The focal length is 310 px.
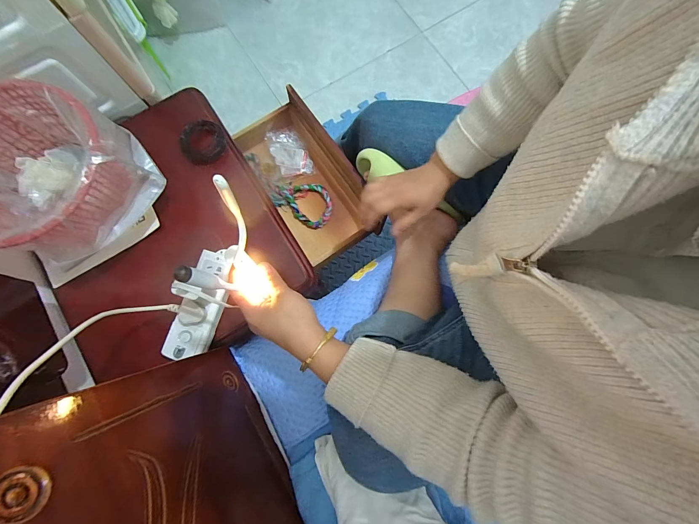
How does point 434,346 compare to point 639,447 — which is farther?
point 434,346

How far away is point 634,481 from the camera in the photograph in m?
0.155

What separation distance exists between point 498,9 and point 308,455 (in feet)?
5.153

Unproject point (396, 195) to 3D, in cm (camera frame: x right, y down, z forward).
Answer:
(6.6, -9.3, 44.1)

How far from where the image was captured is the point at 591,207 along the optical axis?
0.156m

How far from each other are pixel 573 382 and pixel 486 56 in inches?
50.88

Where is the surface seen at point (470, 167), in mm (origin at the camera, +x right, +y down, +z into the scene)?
(162, -127, 420)

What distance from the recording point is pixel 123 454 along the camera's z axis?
28.6 centimetres

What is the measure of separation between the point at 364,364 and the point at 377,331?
9.9 cm

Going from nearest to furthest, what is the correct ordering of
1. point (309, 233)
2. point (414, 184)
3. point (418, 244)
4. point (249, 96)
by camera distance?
point (414, 184), point (418, 244), point (309, 233), point (249, 96)

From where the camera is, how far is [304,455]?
0.436 m

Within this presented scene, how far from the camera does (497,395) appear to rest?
304 millimetres

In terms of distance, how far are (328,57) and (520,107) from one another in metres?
0.995

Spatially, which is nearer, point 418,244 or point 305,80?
point 418,244

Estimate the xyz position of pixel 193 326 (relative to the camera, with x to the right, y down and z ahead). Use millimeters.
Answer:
(-233, 96, 470)

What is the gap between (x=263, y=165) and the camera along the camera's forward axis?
0.737m

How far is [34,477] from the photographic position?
225 mm

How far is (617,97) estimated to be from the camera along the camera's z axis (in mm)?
183

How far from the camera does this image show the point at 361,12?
1167mm

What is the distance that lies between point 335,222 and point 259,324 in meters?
0.406

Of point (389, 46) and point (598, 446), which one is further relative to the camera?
point (389, 46)

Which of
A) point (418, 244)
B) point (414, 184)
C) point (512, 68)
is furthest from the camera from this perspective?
point (418, 244)

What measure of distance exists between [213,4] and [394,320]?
1381 millimetres
